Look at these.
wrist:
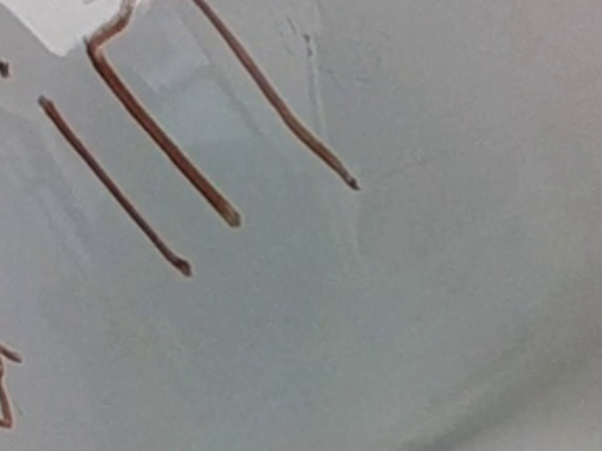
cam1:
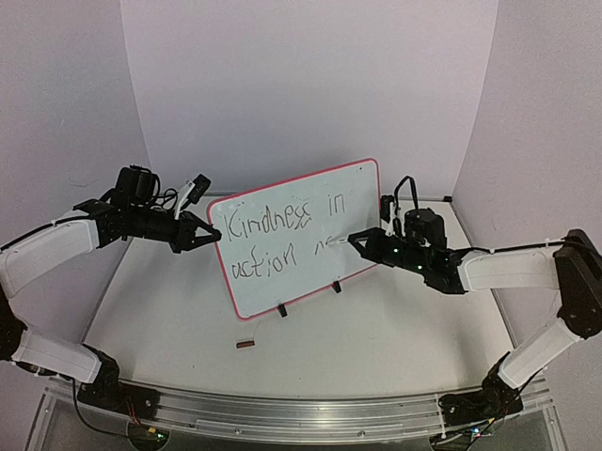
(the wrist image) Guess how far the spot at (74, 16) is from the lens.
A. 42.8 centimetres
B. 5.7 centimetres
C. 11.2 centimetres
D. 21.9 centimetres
C. 11.2 centimetres
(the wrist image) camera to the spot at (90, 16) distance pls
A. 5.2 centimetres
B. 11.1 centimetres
B. 11.1 centimetres
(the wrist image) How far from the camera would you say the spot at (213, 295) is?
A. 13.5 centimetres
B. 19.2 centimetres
A. 13.5 centimetres
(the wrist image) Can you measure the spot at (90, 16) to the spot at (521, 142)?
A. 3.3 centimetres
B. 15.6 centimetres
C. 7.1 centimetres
C. 7.1 centimetres
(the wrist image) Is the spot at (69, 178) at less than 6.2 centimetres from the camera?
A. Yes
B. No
B. No
